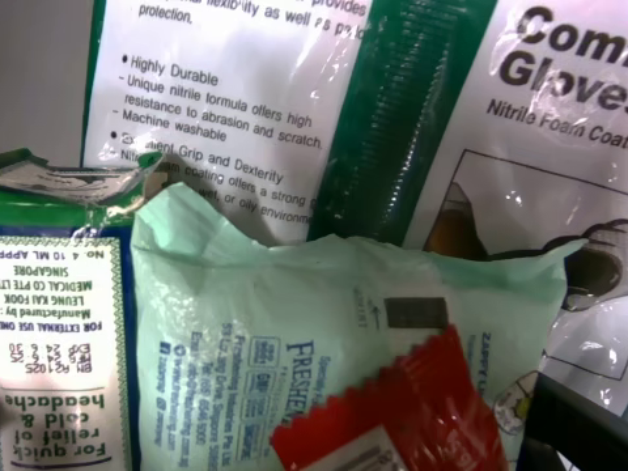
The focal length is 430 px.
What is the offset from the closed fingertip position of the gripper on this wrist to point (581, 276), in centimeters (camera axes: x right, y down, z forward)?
(7.0, -2.5, 0.6)

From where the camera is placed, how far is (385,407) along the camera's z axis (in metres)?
0.068

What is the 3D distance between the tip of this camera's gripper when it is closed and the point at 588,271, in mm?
76

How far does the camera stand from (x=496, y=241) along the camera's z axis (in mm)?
99

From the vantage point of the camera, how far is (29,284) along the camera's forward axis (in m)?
0.065

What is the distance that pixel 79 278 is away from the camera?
66mm

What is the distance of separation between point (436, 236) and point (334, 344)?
4.4 centimetres

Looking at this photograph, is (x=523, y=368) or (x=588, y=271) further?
(x=588, y=271)

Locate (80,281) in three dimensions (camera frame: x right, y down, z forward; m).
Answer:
(-0.038, 0.008, 0.066)

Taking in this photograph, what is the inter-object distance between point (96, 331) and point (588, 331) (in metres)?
0.108

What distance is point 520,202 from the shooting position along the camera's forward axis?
97 mm

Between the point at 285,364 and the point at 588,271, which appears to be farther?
the point at 588,271

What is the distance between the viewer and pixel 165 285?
0.066 m

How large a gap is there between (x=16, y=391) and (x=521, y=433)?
8.7 centimetres

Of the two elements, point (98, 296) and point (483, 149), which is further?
point (483, 149)

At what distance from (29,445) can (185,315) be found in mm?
38

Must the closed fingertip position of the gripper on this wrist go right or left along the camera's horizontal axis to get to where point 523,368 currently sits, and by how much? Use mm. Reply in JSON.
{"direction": "right", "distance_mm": 45}

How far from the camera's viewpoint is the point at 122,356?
0.070m

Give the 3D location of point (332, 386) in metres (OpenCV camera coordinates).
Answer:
(0.003, 0.024, 0.068)

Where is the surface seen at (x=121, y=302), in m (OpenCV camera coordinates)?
(-0.032, 0.011, 0.068)

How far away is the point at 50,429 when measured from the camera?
0.069 meters

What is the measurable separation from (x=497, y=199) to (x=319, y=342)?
0.181ft

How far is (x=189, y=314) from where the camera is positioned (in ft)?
0.216

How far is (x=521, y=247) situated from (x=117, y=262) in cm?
8.5
